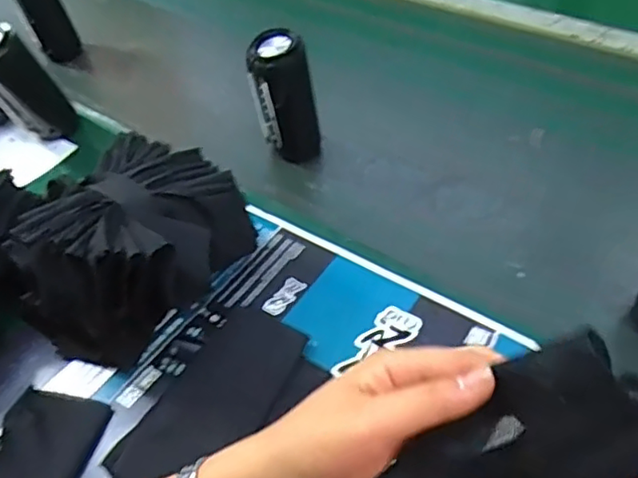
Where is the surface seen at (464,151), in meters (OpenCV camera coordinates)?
(0.165, -0.100, 0.678)

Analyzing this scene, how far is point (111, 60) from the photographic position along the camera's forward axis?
87.8 centimetres

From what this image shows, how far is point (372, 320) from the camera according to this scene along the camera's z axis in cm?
53.0

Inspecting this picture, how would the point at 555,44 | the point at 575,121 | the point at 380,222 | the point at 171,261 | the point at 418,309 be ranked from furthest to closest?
the point at 555,44, the point at 575,121, the point at 380,222, the point at 418,309, the point at 171,261

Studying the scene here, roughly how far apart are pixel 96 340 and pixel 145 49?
0.565m

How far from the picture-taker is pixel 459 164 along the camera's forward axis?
667mm

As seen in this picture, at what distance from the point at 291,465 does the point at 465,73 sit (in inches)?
24.35

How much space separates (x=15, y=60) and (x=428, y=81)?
1.587 feet

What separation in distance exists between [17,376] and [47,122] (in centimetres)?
33.0

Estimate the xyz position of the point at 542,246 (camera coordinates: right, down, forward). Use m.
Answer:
(0.223, 0.008, 0.594)

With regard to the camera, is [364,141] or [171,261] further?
[364,141]

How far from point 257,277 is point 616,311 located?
334 mm

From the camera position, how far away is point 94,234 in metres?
0.468

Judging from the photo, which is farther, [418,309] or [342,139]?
[342,139]

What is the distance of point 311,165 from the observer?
681mm

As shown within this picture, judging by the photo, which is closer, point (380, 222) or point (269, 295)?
point (269, 295)

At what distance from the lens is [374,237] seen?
609 millimetres

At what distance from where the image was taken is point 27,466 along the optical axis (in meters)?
0.447

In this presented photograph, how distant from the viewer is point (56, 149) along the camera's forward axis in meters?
0.732

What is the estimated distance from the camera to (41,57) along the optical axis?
83.1cm

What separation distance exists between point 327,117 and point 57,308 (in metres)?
0.385

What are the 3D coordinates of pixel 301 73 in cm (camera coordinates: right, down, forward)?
(-1.9, -17.5, 62.6)

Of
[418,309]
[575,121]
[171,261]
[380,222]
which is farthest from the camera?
[575,121]
